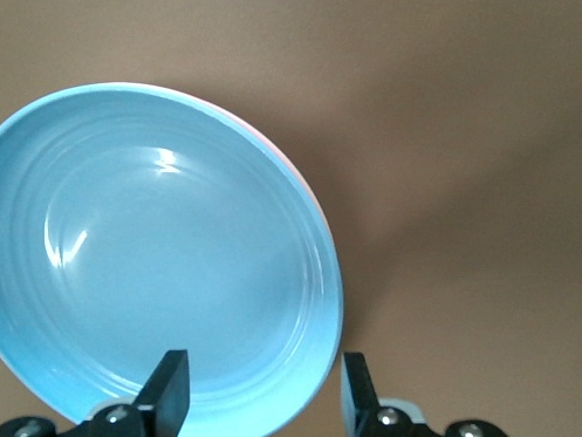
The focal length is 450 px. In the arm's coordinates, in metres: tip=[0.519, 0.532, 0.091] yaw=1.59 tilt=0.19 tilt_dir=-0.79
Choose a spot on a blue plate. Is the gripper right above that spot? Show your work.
Blue plate: at (135, 226)
Going straight down, the gripper lands at: (296, 287)
Offset right in the image: about -0.089 m
Offset up in the image: about 0.030 m
Image right, in the arm's axes = (cos(yaw), sin(yaw)) = (cos(1.59), sin(1.59)) = (-0.019, 1.000)
Image up, in the arm's axes = (-sin(yaw), cos(yaw)) = (-1.000, -0.019)
Move = offset right * image right + offset up * image up = -0.089 * (-0.019, 1.000) + 0.030 * (-1.000, -0.019) = (-0.028, -0.090) m
New position = tip + move = (0.519, 0.532) + (-0.028, -0.090) = (0.491, 0.442) m
Distance to move = sqrt((-0.028)^2 + (-0.090)^2) = 0.094 m
Lined up (within 0.02 m)? 0.094 >= 0.02, so no
